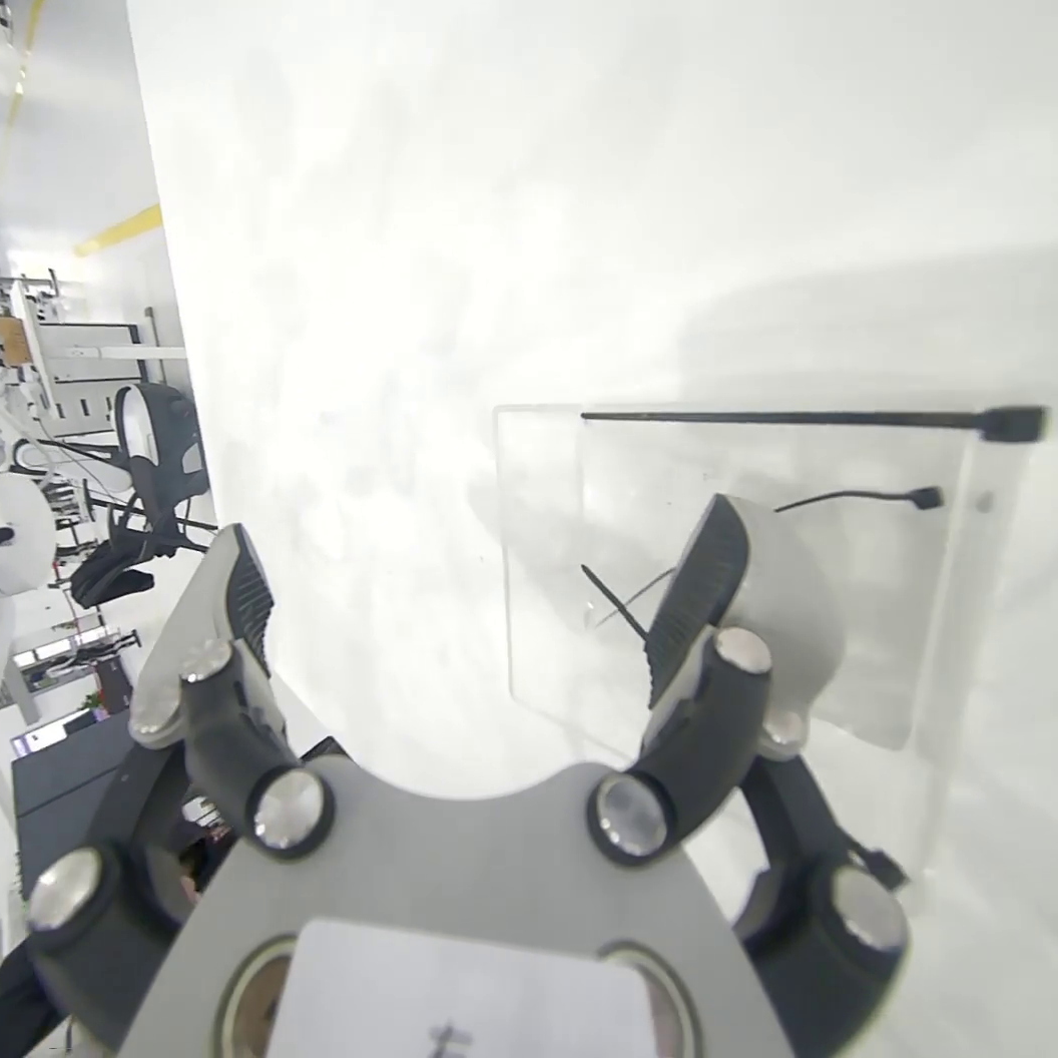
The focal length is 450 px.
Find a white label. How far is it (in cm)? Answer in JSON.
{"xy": [366, 990], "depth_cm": 4.4}
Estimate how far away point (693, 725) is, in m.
0.063
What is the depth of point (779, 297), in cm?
10.3
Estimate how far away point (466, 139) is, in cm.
15.3
